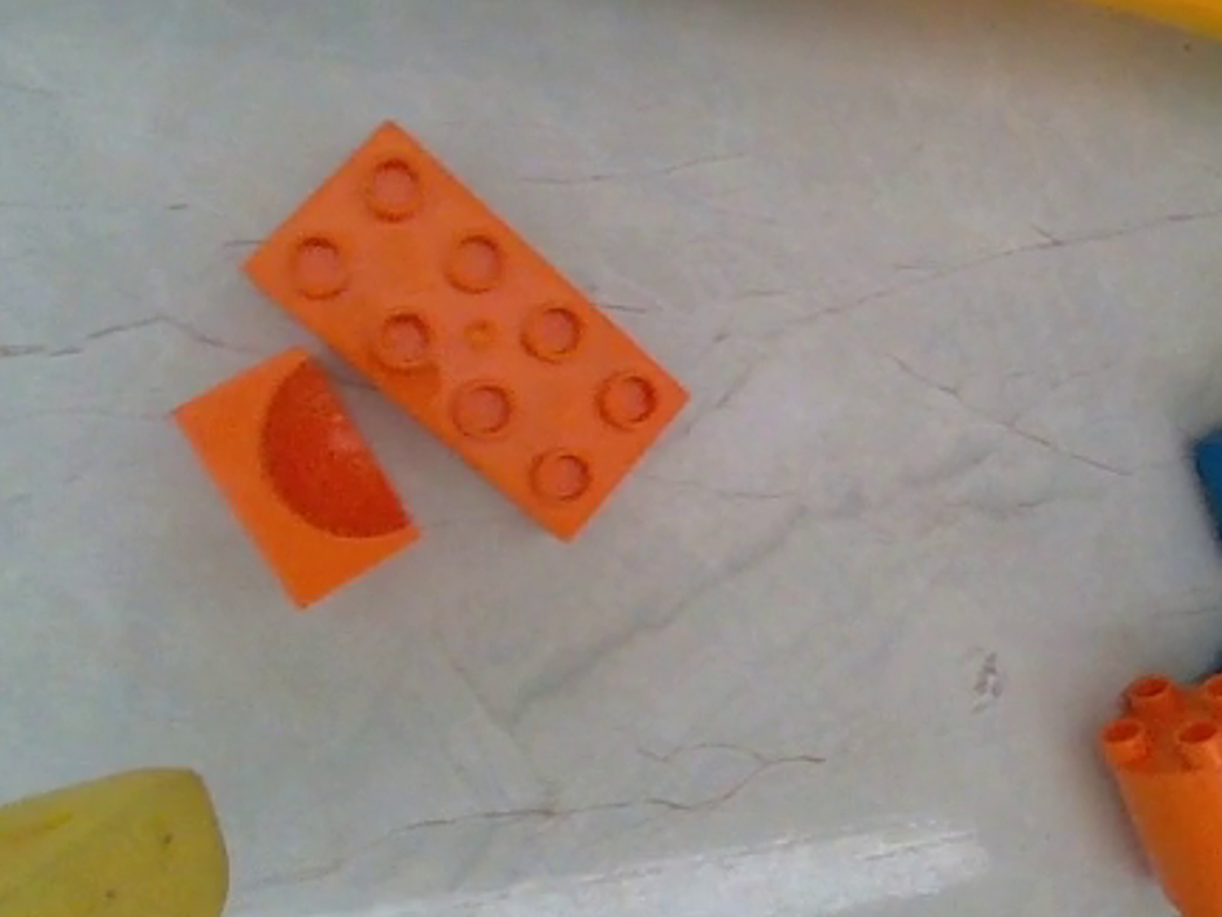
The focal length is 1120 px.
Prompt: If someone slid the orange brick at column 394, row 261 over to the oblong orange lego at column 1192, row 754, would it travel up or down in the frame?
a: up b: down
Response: b

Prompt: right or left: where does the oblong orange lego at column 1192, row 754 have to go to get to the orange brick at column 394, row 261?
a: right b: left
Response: b

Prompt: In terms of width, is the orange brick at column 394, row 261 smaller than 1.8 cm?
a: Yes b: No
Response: b

